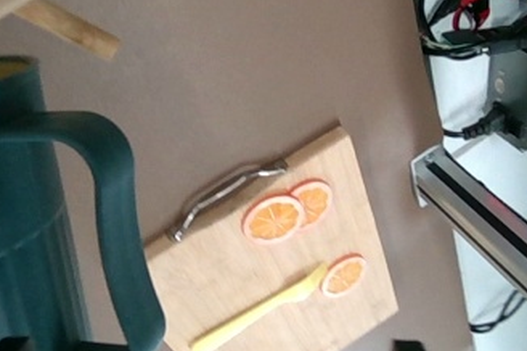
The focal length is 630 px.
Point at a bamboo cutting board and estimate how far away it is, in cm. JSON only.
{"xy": [216, 272], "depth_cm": 56.8}
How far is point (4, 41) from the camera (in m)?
0.38
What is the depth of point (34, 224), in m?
0.17
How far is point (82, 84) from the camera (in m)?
0.42
